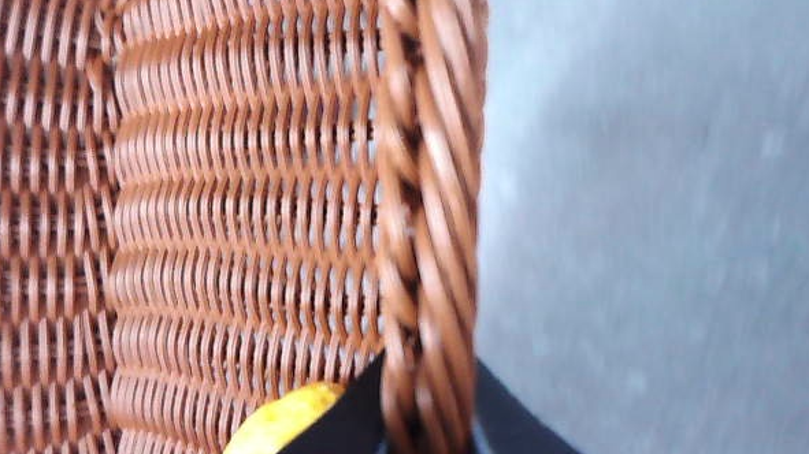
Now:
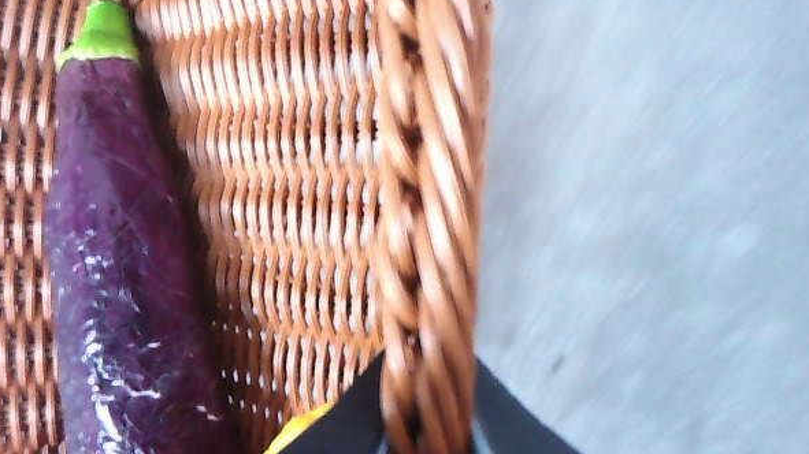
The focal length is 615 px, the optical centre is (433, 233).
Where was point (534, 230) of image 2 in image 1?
[504, 345]
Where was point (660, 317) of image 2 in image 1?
[576, 425]
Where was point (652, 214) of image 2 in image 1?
[584, 355]
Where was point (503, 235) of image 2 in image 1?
[481, 342]
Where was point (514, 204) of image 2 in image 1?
[494, 322]
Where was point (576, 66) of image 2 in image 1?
[555, 241]
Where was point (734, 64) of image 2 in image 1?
[653, 275]
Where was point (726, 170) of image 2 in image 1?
[635, 340]
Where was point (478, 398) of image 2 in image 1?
on the gripper
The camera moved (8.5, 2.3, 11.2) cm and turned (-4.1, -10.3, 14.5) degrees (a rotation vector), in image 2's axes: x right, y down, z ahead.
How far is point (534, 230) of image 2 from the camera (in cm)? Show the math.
Match in image 1: (504, 345)
Lens distortion: small
With the camera's turn undone = (504, 345) rotated by (4.1, 10.3, -14.5) degrees = (639, 268)
Disparity in x = 639 - 534 = 105 px
Pixels from centre = 639 - 433 = 206 px
Depth = (focal length * move right - pixels from centre * move ahead) / disparity = (615 * 8.5 - 206 * 11.2) / 105 = (5227.5 - 2307.2) / 105 = 2920.3 / 105 = 27.8 cm
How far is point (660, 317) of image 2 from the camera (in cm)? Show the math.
Match in image 1: (576, 425)
Lens distortion: small
With the camera's turn undone = (576, 425) rotated by (4.1, 10.3, -14.5) degrees = (736, 331)
Disparity in x = 736 - 660 = 76 px
Pixels from centre = 736 - 433 = 303 px
Depth = (focal length * move right - pixels from centre * move ahead) / disparity = (615 * 8.5 - 303 * 11.2) / 76 = (5227.5 - 3393.6) / 76 = 1833.9 / 76 = 24.1 cm
